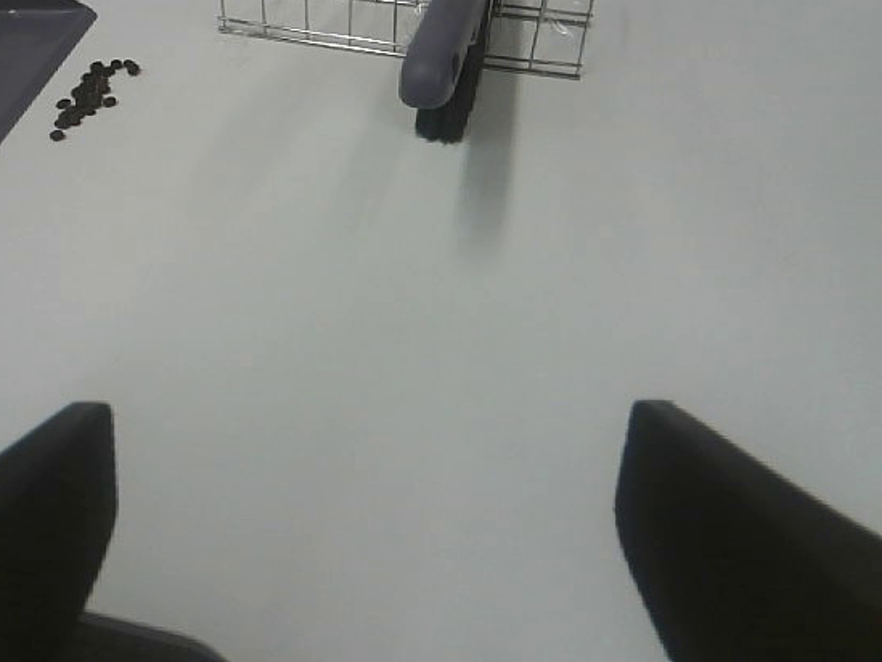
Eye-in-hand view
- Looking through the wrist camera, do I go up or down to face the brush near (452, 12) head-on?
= up
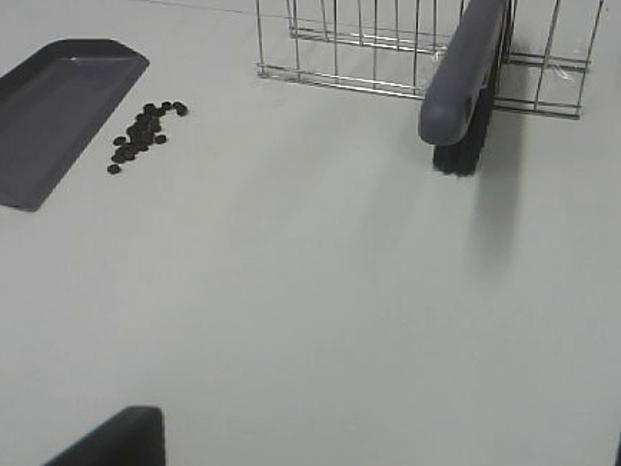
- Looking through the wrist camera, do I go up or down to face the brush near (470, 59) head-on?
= up
